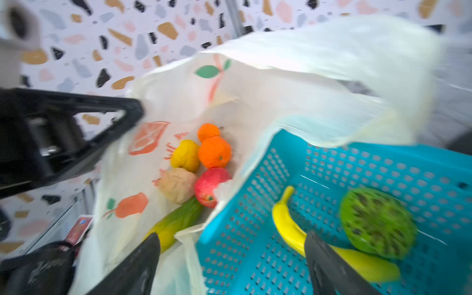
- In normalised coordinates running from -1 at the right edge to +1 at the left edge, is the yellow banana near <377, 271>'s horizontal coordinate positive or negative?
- negative
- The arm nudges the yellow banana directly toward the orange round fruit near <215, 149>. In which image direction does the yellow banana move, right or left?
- left
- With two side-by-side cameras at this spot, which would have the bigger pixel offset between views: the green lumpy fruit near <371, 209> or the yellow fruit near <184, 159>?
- the green lumpy fruit
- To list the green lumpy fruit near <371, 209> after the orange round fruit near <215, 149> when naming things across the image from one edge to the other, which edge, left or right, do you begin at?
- left
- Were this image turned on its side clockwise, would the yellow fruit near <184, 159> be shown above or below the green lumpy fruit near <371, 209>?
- above
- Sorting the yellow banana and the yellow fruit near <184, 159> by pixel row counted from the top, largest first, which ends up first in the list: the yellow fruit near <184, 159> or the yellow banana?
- the yellow banana
